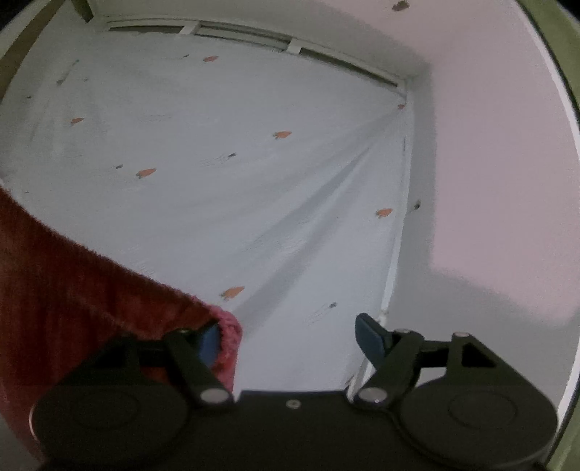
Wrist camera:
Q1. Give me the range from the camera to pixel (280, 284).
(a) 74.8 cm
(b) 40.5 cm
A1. a

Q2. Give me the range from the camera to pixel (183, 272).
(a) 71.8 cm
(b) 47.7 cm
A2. a

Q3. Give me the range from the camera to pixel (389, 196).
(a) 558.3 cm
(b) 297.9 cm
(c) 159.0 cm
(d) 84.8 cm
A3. d

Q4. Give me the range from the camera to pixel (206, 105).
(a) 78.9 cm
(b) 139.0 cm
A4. a

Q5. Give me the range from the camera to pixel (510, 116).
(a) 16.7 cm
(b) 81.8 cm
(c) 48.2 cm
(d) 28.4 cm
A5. c

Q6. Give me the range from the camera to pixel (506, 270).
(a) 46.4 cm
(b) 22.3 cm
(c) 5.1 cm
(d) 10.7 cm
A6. a

